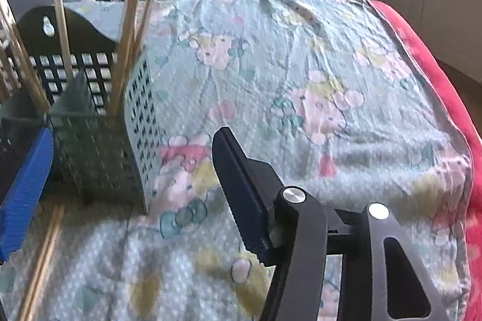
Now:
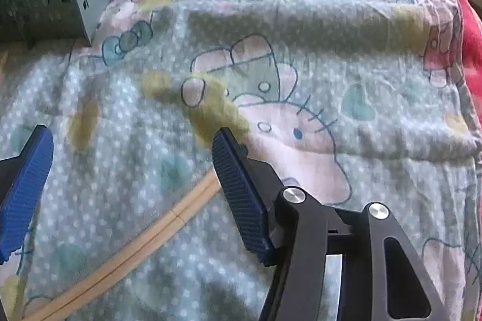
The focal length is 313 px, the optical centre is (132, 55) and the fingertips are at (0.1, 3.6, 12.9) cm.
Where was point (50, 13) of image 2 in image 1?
[111, 184]
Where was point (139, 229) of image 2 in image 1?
out of view
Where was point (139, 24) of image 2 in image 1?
[195, 202]
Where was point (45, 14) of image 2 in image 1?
[106, 184]
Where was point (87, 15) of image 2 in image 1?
[146, 188]
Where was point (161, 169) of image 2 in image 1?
out of view
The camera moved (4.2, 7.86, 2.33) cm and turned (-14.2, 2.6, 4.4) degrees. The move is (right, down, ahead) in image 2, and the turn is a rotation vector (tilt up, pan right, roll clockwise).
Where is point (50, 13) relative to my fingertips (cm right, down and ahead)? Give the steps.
Match in image 1: (111, 184)
Lens distortion: too large to triangulate
Estimated depth ~ 23.7 cm
Right of the camera ~ -6.4 cm
Down from the camera ~ -3.3 cm
From the fingertips = (right, down, depth) - fingertips = (-6.4, -3.3, 23.7) - (0.1, 3.6, 12.9) = (-6.5, -6.9, 10.8) cm
If I closed now, would that point be between the fingertips? no
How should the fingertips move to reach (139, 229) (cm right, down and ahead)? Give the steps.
Match in image 1: out of view, so can't triangulate
Estimated depth ~ 13.5 cm
Right of the camera ~ 0.4 cm
Down from the camera ~ 8.5 cm
From the fingertips = (right, down, depth) - fingertips = (0.4, 8.5, 13.5) - (0.1, 3.6, 12.9) = (0.3, 4.9, 0.6) cm
If I closed now, would that point be between the fingertips? no
